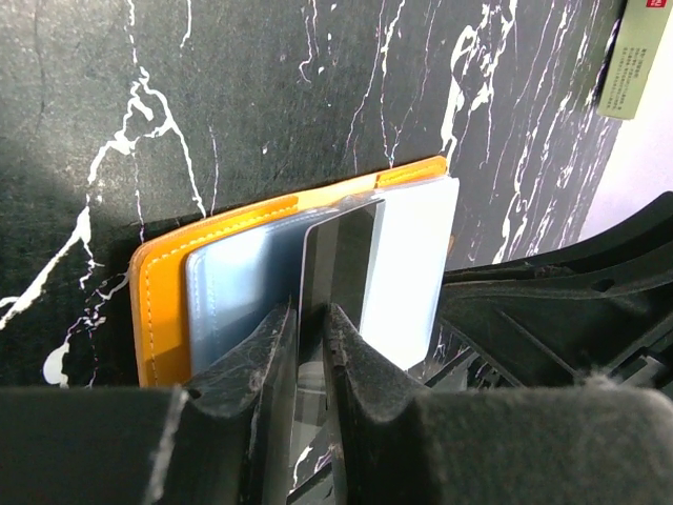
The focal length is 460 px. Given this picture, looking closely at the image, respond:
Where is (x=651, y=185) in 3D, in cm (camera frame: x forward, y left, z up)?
(63.1, -42.5, 9.0)

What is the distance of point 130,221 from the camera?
10.0cm

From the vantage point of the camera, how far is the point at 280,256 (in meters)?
0.133

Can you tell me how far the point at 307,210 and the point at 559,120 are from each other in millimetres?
299

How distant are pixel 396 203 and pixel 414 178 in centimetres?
3.1

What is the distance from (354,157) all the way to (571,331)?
0.128m

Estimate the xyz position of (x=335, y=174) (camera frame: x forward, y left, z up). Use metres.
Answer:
(0.154, 0.000, 0.026)

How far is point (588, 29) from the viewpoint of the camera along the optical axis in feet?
1.095

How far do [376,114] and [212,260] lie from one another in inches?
3.27

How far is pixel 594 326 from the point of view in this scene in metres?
0.201

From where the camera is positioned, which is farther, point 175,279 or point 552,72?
point 552,72

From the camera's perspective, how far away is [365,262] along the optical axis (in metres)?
0.163

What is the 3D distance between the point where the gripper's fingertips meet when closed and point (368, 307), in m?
0.035

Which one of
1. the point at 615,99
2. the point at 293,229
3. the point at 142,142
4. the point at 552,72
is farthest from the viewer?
the point at 615,99

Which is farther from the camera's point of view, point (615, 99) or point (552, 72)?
point (615, 99)

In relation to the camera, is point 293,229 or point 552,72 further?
point 552,72

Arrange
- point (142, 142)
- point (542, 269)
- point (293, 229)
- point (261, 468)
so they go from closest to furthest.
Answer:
point (261, 468)
point (142, 142)
point (293, 229)
point (542, 269)

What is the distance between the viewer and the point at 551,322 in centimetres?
20.9

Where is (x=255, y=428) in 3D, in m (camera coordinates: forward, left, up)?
(0.060, 0.011, -0.024)

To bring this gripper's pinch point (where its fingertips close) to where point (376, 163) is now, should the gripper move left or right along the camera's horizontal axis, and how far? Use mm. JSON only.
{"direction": "right", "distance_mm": 25}

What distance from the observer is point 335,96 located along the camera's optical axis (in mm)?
140

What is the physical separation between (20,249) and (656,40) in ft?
1.556

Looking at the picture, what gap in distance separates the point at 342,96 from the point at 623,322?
0.496 ft

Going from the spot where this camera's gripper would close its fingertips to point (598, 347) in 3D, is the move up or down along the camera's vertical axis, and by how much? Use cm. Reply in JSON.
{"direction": "down", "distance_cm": 2.2}

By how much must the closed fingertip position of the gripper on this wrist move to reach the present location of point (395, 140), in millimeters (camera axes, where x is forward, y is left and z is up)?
(29, -33, 62)

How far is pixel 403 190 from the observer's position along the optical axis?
172mm

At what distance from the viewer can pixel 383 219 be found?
0.538ft
